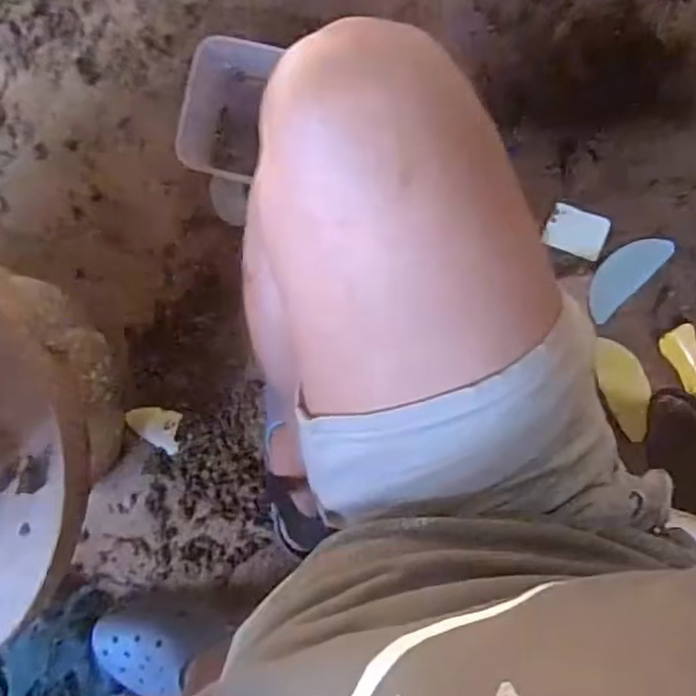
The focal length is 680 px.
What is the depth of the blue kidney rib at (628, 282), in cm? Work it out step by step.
Edges: (591, 317), (672, 240)
Real size: about 12.1 cm
Size in pixels = sqrt((672 - 591)^2 + (317 - 240)^2) = 112 px
Depth = focal length * real size / size in pixels = 680 * 12.1 / 112 = 73.5 cm
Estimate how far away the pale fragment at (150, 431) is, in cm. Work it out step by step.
Edges: (124, 420), (182, 420)
Real size: about 6.8 cm
Size in pixels = 182 - 124 = 58 px
Depth = focal length * real size / size in pixels = 680 * 6.8 / 58 = 79.7 cm
